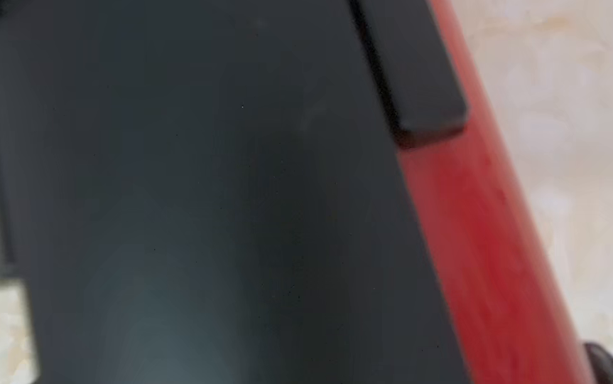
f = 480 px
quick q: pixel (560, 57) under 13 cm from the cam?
no
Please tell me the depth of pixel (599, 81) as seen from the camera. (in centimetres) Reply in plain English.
Pixel (599, 81) appears at a camera distance of 23.1 cm.
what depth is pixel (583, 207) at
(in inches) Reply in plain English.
The camera sees pixel (583, 207) at a depth of 9.1 in.
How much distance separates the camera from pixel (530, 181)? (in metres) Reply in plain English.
The estimated depth of pixel (530, 181) from the camera is 0.236 m.
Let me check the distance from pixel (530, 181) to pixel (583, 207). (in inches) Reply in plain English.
The real-world distance between pixel (530, 181) and pixel (583, 207) is approximately 1.1 in.
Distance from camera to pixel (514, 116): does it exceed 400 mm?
no
